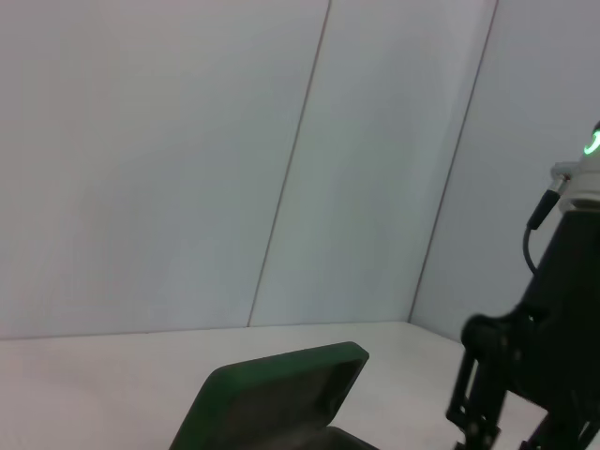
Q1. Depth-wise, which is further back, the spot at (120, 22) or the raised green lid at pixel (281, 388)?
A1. spot at (120, 22)

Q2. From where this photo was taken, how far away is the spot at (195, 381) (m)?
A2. 0.468

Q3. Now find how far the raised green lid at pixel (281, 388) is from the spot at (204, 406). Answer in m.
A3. 0.056

